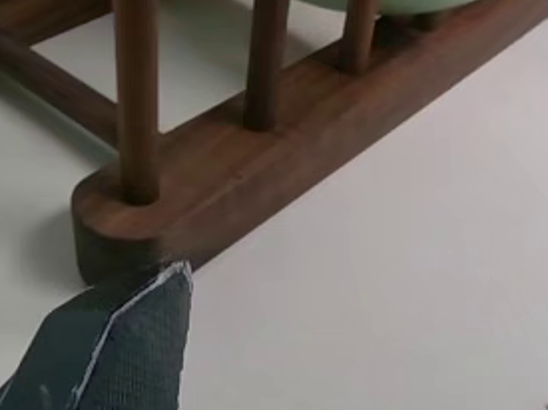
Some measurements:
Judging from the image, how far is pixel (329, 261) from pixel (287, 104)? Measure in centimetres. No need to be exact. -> 4 cm.
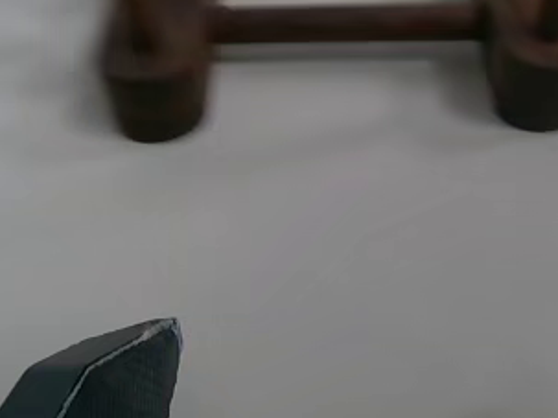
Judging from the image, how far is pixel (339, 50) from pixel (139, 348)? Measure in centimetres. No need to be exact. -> 13 cm.
